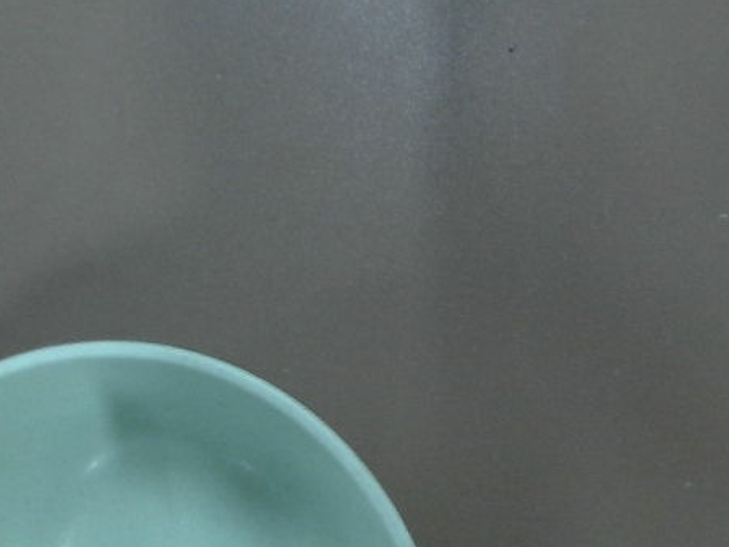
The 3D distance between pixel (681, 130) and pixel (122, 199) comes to sixteen centimetres.
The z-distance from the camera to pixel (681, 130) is twenty-one centimetres.
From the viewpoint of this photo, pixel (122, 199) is twenty-one centimetres away.
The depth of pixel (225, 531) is twenty centimetres.
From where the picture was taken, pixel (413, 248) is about twenty-one centimetres away.
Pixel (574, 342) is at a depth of twenty-one centimetres.
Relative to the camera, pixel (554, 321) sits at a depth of twenty-one centimetres.
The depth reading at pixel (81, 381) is nineteen centimetres.
